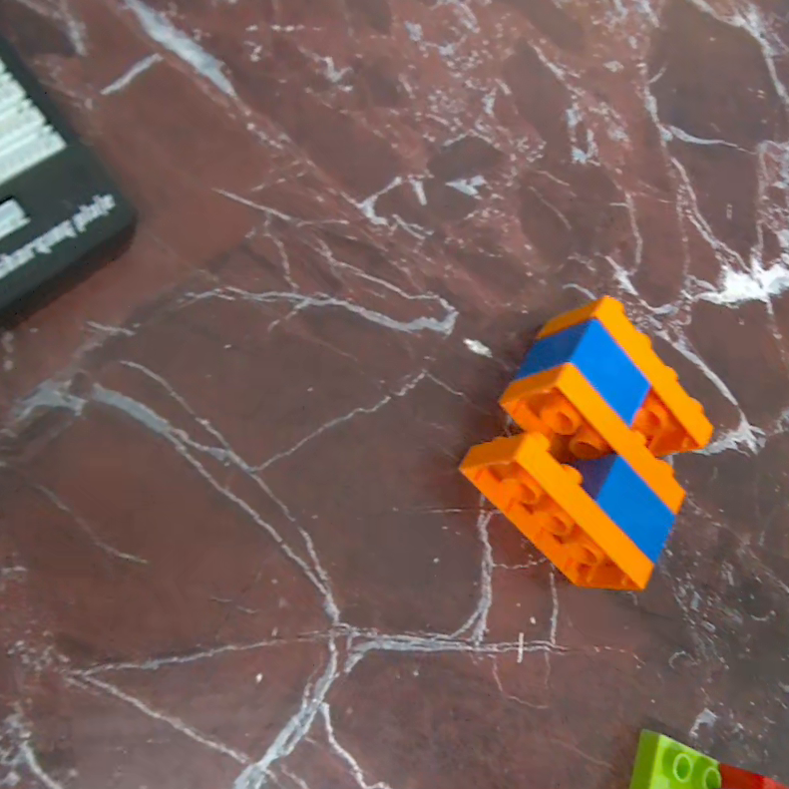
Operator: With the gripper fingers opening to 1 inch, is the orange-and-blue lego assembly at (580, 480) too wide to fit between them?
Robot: yes
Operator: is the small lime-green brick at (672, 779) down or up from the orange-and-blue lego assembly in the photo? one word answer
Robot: down
